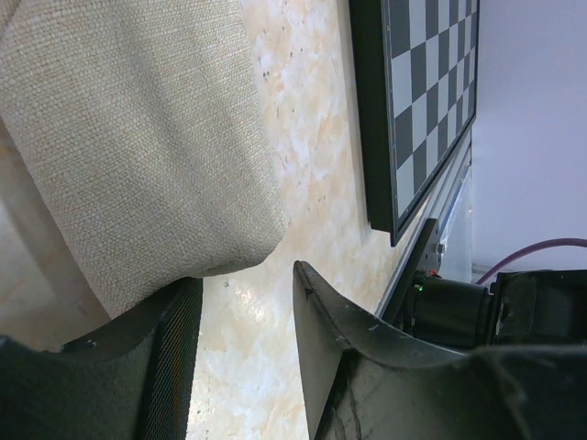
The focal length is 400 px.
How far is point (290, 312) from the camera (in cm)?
21.6
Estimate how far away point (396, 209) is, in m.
0.276
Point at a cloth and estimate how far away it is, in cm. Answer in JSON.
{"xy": [127, 95], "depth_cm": 9.8}
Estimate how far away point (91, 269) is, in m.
0.108
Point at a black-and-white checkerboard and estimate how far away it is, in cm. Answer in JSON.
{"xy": [433, 25], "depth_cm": 29.4}
